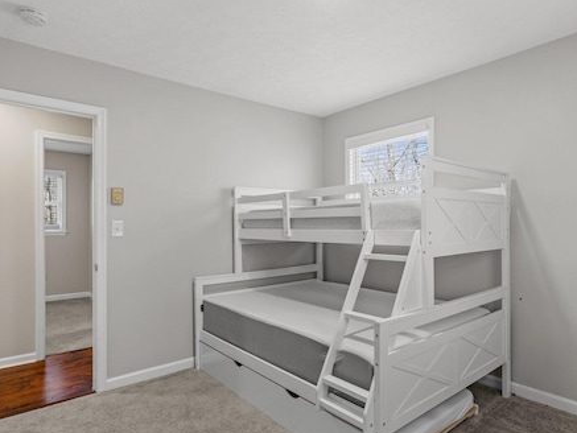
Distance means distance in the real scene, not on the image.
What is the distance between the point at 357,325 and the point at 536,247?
1.36 m

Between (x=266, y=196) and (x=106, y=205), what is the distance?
46.2 inches

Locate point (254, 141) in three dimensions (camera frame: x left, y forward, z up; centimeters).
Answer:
(31, 375, 68)

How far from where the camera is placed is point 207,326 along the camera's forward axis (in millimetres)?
3169

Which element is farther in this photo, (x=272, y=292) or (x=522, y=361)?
(x=272, y=292)

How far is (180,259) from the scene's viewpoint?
326 centimetres

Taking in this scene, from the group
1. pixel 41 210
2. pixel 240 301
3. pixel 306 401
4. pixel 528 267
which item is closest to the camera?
pixel 306 401

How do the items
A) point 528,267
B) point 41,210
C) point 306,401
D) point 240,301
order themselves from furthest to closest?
point 41,210, point 240,301, point 528,267, point 306,401

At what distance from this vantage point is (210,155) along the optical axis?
346cm

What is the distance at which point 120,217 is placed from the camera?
301 cm

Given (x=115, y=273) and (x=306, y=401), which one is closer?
(x=306, y=401)

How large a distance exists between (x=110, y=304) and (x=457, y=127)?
9.48 feet

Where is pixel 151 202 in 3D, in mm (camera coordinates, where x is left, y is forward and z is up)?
(1043, 3146, 100)

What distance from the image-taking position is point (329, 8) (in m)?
2.18

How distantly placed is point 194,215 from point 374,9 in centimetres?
203

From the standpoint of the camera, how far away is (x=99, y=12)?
7.57ft

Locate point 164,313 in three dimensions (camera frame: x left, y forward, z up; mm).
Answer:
(964, 3166, -766)

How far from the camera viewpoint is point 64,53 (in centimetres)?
284

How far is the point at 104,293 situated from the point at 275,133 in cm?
205

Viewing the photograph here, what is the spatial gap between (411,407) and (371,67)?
2.28 m

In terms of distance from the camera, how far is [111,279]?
2956 mm

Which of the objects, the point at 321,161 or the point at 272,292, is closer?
the point at 272,292

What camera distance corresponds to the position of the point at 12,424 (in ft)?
8.02
